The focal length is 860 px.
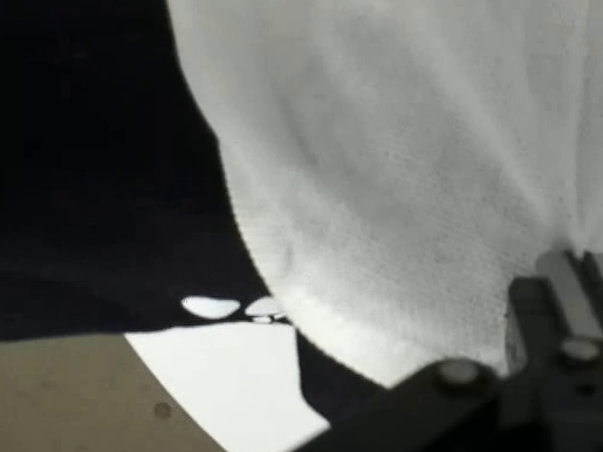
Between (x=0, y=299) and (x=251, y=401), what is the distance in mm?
362

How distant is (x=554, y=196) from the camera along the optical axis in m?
0.170

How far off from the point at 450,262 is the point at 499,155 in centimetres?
2.5

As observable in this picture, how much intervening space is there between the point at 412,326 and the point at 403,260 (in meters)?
0.014

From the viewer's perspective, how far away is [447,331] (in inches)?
6.77

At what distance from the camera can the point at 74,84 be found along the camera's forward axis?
0.273 meters

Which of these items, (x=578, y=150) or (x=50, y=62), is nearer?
(x=578, y=150)

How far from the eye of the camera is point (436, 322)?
0.172 metres

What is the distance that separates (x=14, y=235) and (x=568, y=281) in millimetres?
162

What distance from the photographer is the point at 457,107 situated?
177 millimetres

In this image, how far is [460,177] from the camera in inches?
6.87

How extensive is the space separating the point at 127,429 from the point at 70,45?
1.327 m

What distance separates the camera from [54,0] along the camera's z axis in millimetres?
309

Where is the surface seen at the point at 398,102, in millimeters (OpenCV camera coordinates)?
(21, -26, 181)

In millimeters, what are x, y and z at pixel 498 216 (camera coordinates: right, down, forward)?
(40, -2, 171)

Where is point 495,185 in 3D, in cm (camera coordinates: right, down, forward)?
(4.0, -0.8, 17.2)

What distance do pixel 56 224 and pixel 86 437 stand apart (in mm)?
1377

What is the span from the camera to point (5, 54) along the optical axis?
28.4 centimetres

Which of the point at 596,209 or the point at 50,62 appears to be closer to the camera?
the point at 596,209

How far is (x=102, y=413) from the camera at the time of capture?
1.516 m
